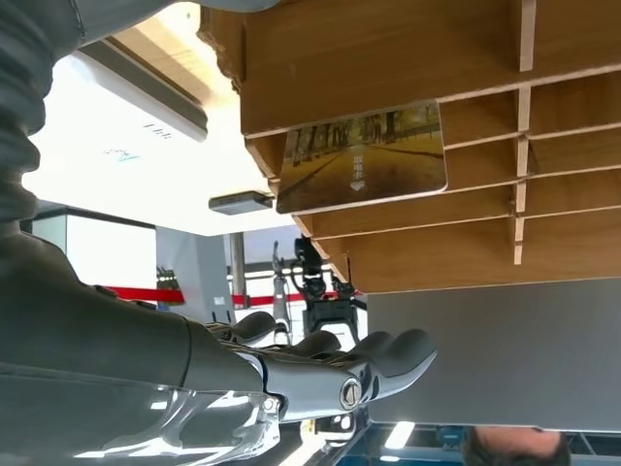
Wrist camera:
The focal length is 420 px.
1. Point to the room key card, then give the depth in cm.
(361, 158), 14 cm
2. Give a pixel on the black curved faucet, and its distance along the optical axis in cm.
I don't see the black curved faucet anywhere in the frame.
